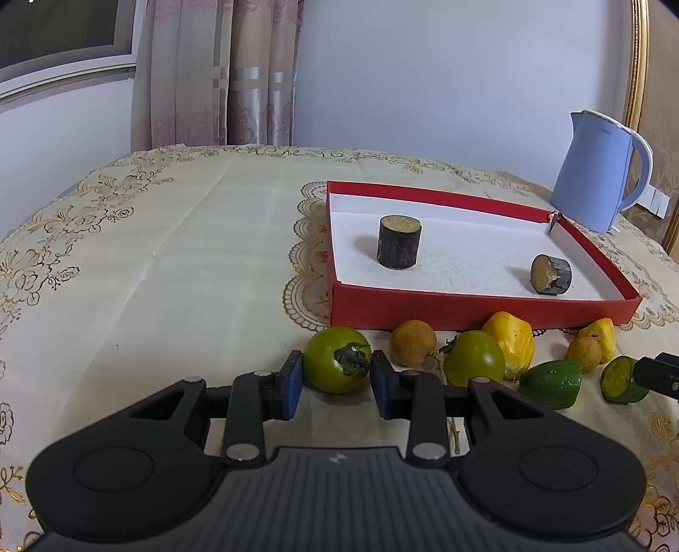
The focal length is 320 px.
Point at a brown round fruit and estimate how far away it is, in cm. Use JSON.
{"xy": [413, 343], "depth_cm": 17.1}
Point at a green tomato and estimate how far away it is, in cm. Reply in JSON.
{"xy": [331, 361], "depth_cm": 13.7}
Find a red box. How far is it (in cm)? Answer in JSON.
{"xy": [467, 306], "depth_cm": 18.6}
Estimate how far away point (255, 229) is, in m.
0.295
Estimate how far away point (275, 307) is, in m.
0.209
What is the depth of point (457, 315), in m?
0.192
